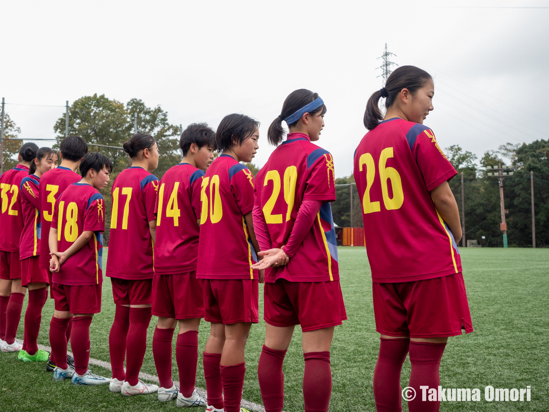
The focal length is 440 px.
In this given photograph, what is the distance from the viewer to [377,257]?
7.54ft

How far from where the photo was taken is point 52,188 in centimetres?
438

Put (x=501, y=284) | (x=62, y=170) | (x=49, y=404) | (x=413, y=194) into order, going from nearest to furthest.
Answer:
(x=413, y=194), (x=49, y=404), (x=62, y=170), (x=501, y=284)

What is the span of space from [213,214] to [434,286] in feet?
4.87

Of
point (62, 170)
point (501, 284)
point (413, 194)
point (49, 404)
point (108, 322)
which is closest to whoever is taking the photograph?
point (413, 194)

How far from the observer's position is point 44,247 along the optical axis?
430 cm

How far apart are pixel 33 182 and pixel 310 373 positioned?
4011 mm

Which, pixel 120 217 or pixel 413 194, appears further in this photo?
pixel 120 217

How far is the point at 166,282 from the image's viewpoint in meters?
3.40

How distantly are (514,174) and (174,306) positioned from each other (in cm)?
5281

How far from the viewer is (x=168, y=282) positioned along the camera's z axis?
3.39m

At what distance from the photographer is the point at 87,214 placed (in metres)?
3.92

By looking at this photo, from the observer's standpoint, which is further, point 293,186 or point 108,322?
point 108,322

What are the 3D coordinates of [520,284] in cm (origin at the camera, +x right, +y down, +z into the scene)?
(571, 182, 1029)

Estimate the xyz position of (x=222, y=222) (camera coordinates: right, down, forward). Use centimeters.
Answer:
(-34, 11, 290)

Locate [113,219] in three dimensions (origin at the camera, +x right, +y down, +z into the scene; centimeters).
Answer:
(-138, 12, 378)

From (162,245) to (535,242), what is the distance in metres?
48.2

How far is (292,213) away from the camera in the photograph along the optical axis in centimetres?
254

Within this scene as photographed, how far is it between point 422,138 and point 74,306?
3.19 m

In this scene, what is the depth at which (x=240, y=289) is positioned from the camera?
9.45ft

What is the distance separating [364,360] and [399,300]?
2.52m

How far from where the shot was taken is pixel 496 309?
7.25 meters

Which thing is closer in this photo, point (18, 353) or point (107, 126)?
point (18, 353)
